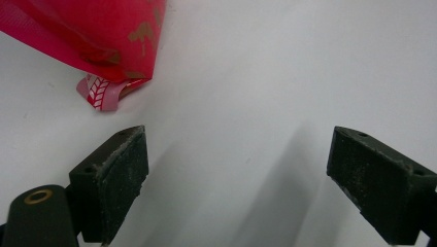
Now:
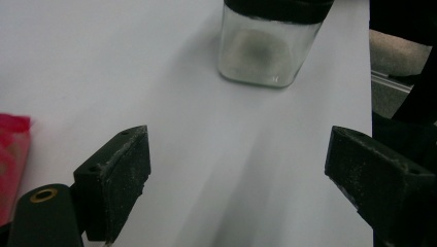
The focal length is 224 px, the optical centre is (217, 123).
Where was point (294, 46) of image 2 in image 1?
out of view
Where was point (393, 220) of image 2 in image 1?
on the gripper
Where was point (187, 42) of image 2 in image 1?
out of view
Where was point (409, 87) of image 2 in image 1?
out of view
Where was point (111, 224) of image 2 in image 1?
on the gripper
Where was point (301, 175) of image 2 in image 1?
[407, 37]
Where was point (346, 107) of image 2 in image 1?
out of view
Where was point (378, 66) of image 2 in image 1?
out of view
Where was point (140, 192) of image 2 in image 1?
on the gripper
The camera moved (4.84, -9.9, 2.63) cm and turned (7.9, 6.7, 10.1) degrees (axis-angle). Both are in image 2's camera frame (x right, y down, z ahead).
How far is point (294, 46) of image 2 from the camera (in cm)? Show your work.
Same point in image 1: out of view, so can't triangulate
Depth ~ 16.6 cm
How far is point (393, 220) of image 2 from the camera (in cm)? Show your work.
Same point in image 1: it moves with the camera, so can't triangulate
Depth ~ 6.4 cm
